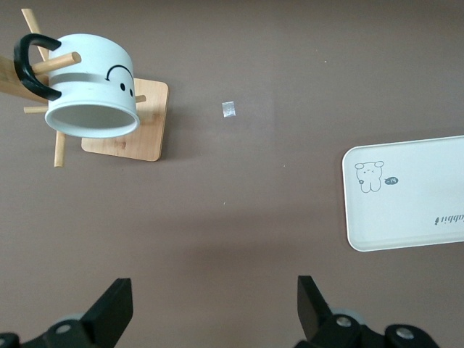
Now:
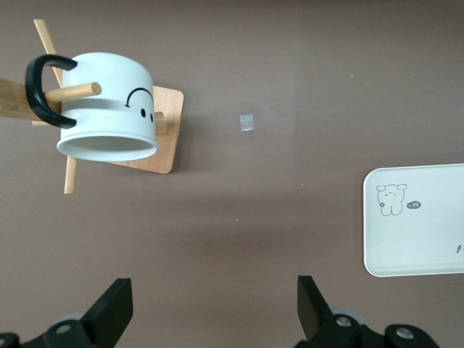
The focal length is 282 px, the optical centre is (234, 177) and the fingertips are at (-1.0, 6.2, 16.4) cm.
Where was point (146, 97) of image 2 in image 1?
[126, 74]
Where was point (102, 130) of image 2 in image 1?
[85, 100]
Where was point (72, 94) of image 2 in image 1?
[56, 64]
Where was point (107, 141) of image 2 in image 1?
[91, 114]
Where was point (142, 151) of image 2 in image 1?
[125, 127]
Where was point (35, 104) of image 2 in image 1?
[23, 76]
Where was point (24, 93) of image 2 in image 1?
[13, 68]
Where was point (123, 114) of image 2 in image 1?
[104, 87]
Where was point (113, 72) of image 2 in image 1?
[94, 50]
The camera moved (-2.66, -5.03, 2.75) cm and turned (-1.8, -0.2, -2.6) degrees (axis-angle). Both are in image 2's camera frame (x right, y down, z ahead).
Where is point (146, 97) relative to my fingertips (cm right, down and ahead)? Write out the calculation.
Same point in image 1: (126, 74)
Lens distortion: small
Without the rotation = (126, 74) rotated by (1.8, 0.2, 2.6) degrees = (131, 59)
Disparity in y = 59 - 97 = -38 px
Pixels from centre = 59 - 177 = -118 px
Depth = (focal length * move down - pixels from centre * move ahead) / disparity = (282 * (-5.03) - (-118) * 2.75) / (-38) = (-1418.46 - (-324.5)) / (-38) = -1093.96 / (-38) = 28.8 cm
Right of the camera = (x - centre x) * depth / focal length = (146 - 234) * 28.8 / 282 = -9.0 cm
Down from the camera = (y - centre y) * depth / focal length = (97 - 177) * 28.8 / 282 = -8.2 cm
From the fingertips = (right, down, depth) - fingertips = (-9.0, -8.2, 28.8) - (-1.0, 6.2, 16.4) = (-8.0, -14.4, 12.4) cm
Between the fingers? no
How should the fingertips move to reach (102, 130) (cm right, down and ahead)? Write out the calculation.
Same point in image 1: (85, 100)
Lens distortion: small
Without the rotation = (85, 100) rotated by (1.8, 0.2, 2.6) degrees = (89, 84)
Disparity in y = 84 - 130 = -46 px
Pixels from centre = 84 - 177 = -93 px
Depth = (focal length * move down - pixels from centre * move ahead) / disparity = (282 * (-5.03) - (-93) * 2.75) / (-46) = (-1418.46 - (-255.75)) / (-46) = -1162.71 / (-46) = 25.3 cm
Right of the camera = (x - centre x) * depth / focal length = (102 - 234) * 25.3 / 282 = -11.8 cm
Down from the camera = (y - centre y) * depth / focal length = (130 - 177) * 25.3 / 282 = -4.2 cm
From the fingertips = (right, down, depth) - fingertips = (-11.8, -4.2, 25.3) - (-1.0, 6.2, 16.4) = (-10.8, -10.4, 8.9) cm
Between the fingers? no
